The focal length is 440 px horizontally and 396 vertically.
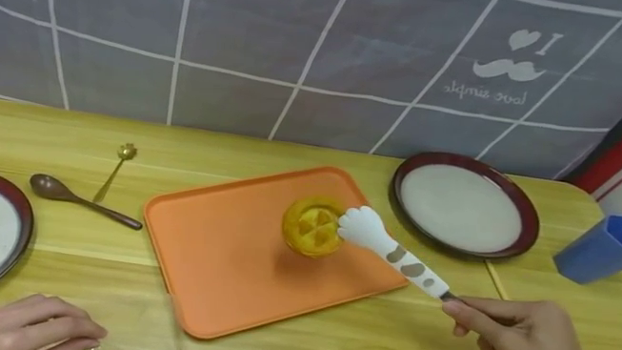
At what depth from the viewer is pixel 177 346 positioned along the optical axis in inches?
17.06

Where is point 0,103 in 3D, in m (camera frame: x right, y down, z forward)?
(-0.454, -0.121, 0.589)

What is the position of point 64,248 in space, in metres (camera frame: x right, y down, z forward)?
(-0.288, 0.095, 0.473)

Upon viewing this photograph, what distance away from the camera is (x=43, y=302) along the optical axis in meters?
0.306

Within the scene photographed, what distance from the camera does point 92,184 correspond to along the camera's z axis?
21.52 inches

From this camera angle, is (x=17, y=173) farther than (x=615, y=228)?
No

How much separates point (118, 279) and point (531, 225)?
1.805 ft

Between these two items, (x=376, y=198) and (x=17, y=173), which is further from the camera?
(x=376, y=198)

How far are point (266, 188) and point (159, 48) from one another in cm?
23.5

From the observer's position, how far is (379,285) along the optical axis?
1.823ft

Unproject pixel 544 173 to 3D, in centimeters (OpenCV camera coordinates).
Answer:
(35.5, 0.2, 80.1)

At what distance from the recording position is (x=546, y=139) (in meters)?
0.738

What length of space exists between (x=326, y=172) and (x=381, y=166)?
0.409 feet

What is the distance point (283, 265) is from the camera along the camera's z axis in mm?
523

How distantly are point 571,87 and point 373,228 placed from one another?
0.357 m

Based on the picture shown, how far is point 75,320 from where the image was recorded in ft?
0.983

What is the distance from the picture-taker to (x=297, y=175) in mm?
624

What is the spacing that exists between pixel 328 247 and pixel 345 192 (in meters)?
0.158

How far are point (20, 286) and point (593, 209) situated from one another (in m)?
0.800

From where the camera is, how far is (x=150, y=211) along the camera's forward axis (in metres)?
0.528
